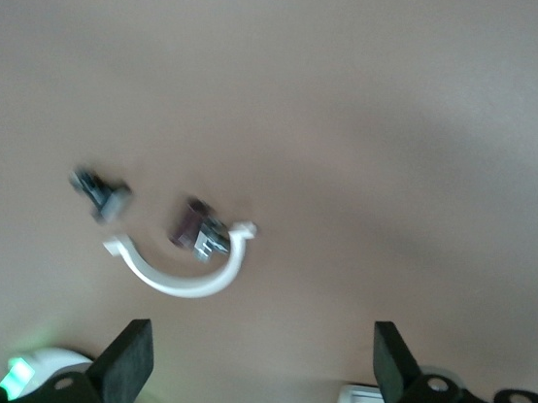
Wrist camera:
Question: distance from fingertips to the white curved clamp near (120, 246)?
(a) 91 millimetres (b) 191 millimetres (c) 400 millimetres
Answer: c

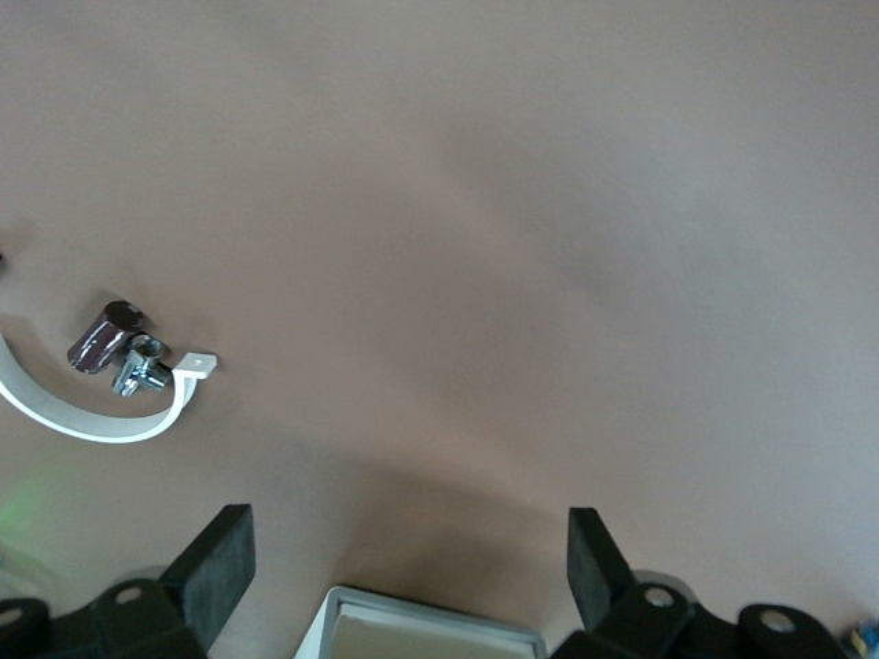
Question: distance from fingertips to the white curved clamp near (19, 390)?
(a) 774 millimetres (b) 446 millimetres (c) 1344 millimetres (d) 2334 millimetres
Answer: b

